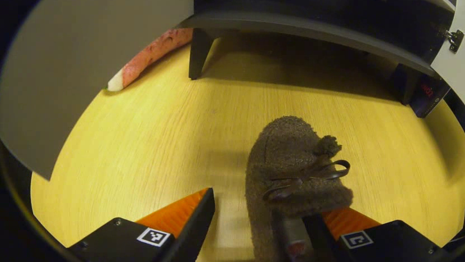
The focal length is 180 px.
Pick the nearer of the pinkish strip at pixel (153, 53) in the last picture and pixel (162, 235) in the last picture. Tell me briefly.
That would be pixel (162, 235) in the last picture.
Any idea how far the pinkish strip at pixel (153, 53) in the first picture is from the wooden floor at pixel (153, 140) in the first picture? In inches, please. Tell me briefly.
Just about 8.2 inches.
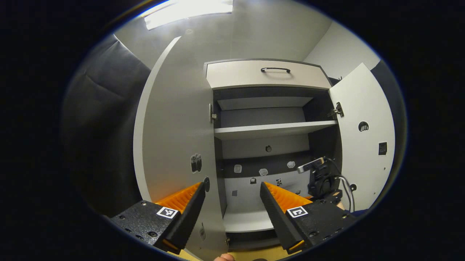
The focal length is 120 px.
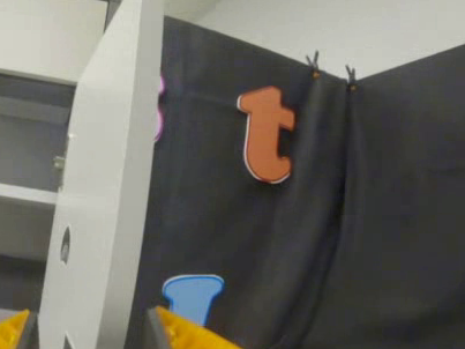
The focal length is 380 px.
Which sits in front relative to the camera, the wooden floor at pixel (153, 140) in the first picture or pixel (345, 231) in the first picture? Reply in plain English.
Pixel (345, 231) in the first picture, by the look of it.
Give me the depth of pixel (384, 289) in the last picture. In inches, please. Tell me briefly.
The depth is 31.8 inches.
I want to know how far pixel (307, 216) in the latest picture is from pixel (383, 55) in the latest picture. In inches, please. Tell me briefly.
It's about 26.8 inches.
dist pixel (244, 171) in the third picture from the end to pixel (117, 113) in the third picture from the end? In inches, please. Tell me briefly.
Looks like 9.3 inches.
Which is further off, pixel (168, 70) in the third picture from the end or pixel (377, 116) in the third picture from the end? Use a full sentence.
Pixel (168, 70) in the third picture from the end is deeper.
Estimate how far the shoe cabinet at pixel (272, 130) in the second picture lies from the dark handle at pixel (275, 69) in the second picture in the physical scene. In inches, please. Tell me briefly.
It's about 9.5 inches.
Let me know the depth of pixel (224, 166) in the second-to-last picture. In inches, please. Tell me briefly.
22.3 inches from the camera.
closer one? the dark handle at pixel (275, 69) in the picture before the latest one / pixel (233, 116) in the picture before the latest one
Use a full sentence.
The dark handle at pixel (275, 69) in the picture before the latest one is in front.
